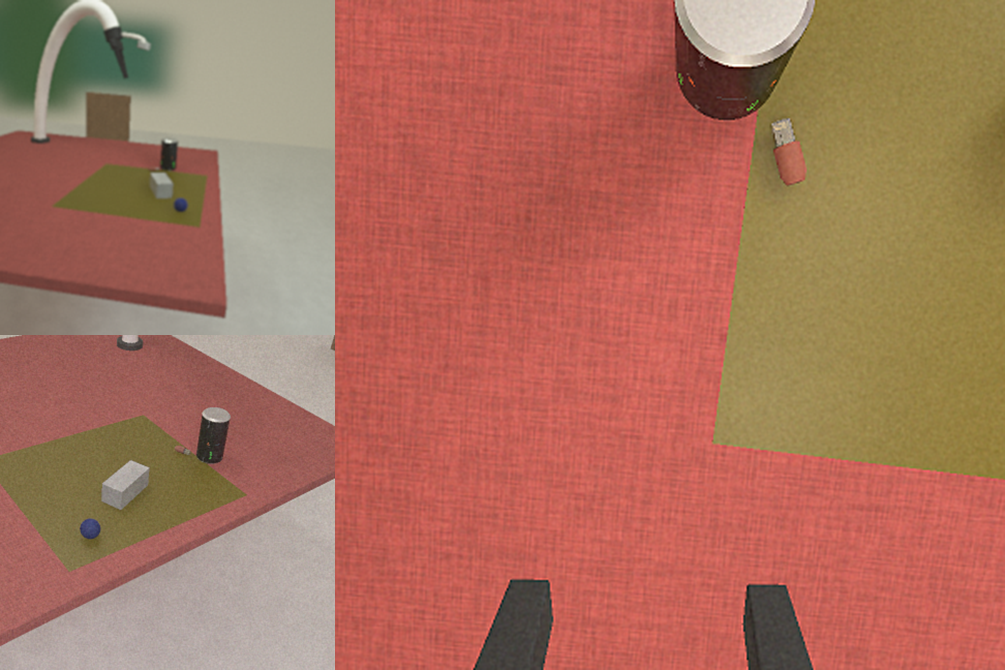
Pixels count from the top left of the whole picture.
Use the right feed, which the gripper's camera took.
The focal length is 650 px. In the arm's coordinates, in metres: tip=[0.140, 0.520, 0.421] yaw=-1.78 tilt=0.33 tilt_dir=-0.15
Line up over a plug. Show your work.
Plug: at (787, 153)
Spot straight below the gripper: (673, 353)
Error right in the image ~ 0.070 m
Error up in the image ~ 0.130 m
Image right, in the arm's axes = (cos(yaw), sin(yaw)) = (cos(-1.78), sin(-1.78)) = (-0.208, -0.978)
Image up, in the arm's axes = (-sin(yaw), cos(yaw)) = (0.978, -0.208)
Move = error right * image right + error up * image up = 0.070 * (-0.208, -0.978) + 0.130 * (0.978, -0.208) = (0.113, -0.096) m
Goal = tip + move = (0.140, 0.520) + (0.113, -0.096) = (0.253, 0.424) m
Length of the move = sqrt(0.113**2 + (-0.096)**2) = 0.148 m
Lined up before moving (within 0.02 m)? 0.148 >= 0.02, so no
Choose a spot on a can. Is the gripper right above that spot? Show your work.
Can: at (737, 39)
Spot straight below the gripper: (673, 353)
Error right in the image ~ 0.027 m
Error up in the image ~ 0.164 m
Image right, in the arm's axes = (cos(yaw), sin(yaw)) = (cos(-1.78), sin(-1.78)) = (-0.208, -0.978)
Image up, in the arm's axes = (-sin(yaw), cos(yaw)) = (0.978, -0.208)
Move = error right * image right + error up * image up = 0.027 * (-0.208, -0.978) + 0.164 * (0.978, -0.208) = (0.155, -0.061) m
Goal = tip + move = (0.140, 0.520) + (0.155, -0.061) = (0.295, 0.459) m
Length of the move = sqrt(0.155**2 + (-0.061)**2) = 0.167 m
Lined up (within 0.02 m)? 0.167 >= 0.02, so no
